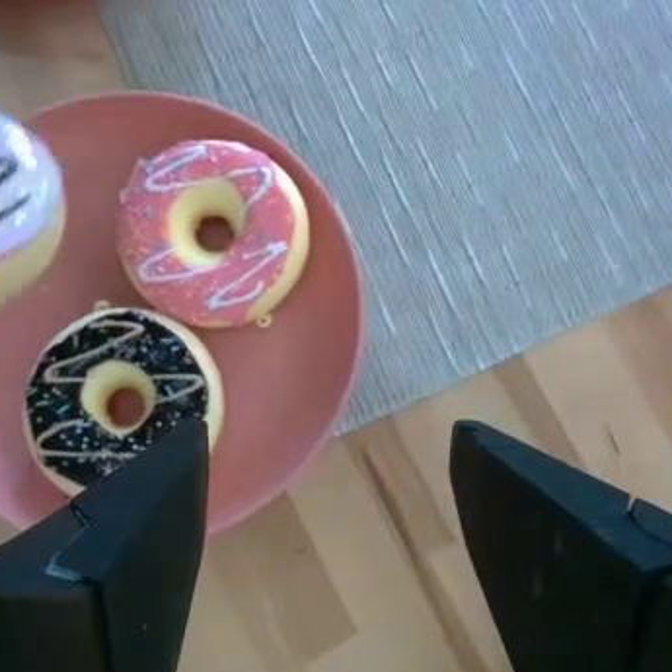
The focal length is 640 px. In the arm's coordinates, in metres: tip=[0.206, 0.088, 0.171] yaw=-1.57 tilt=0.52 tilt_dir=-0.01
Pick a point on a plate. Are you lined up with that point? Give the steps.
Plate: pixel (316, 371)
Where the gripper would land: (308, 455)
Gap right in the image ≈ 0.005 m
Gap up in the image ≈ 0.038 m
Image right, in the arm's axes = (cos(yaw), sin(yaw)) = (cos(-1.57), sin(-1.57)) = (0.001, -1.000)
Image up, in the arm's axes = (-sin(yaw), cos(yaw)) = (1.000, 0.001)
Move = gap right * image right + gap up * image up = 0.005 * (0.001, -1.000) + 0.038 * (1.000, 0.001) = (0.038, -0.005) m
Goal = tip + move = (0.206, 0.088) + (0.038, -0.005) = (0.244, 0.083) m
Distance to move = sqrt(0.038^2 + (-0.005)^2) = 0.038 m
Lined up (within 0.02 m)? 0.038 >= 0.02, so no
